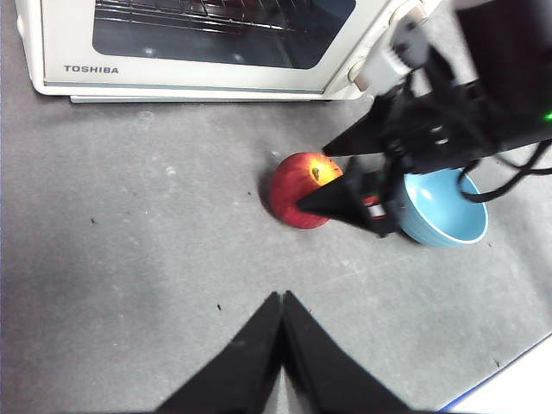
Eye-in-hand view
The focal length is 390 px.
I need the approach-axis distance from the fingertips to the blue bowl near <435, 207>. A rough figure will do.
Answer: 37 cm
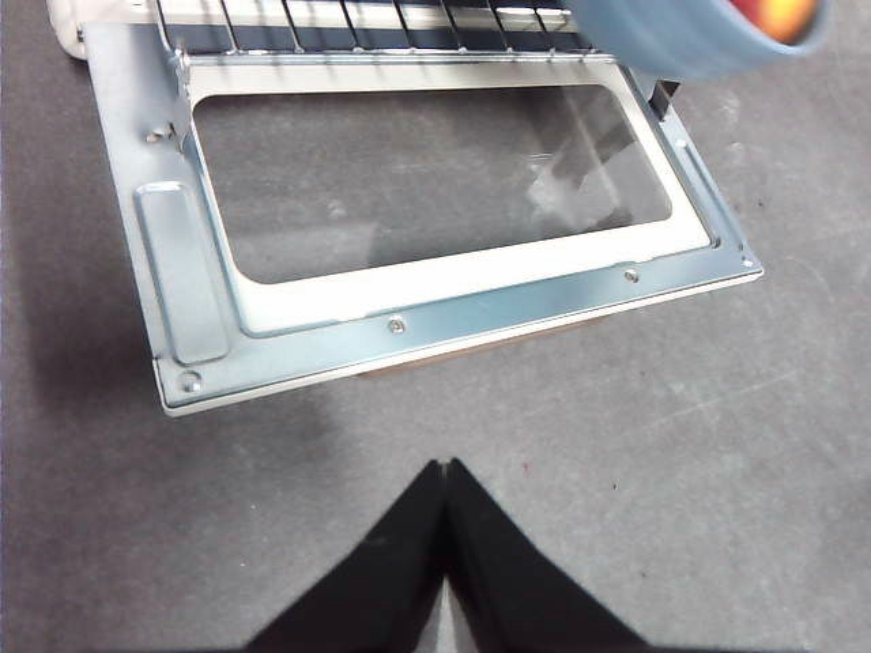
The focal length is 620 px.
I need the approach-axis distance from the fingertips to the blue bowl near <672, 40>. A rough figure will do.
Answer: 15 cm
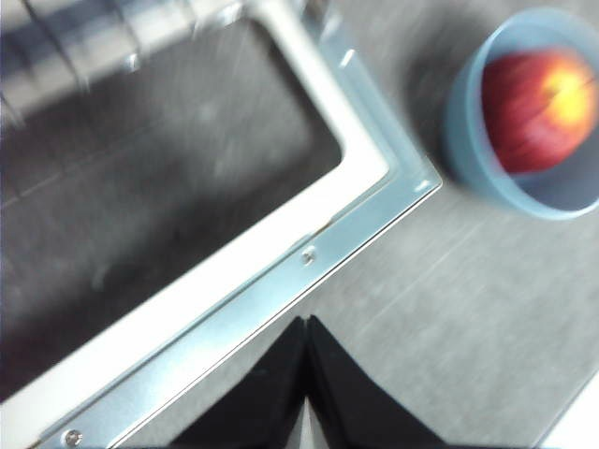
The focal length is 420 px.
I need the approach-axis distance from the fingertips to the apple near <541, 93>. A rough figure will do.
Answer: 14 cm
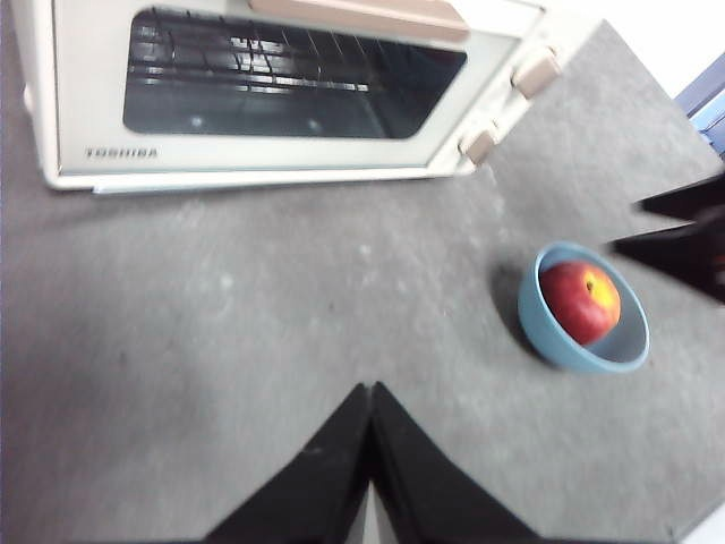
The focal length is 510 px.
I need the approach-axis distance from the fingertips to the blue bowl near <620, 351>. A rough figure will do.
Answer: 29 cm
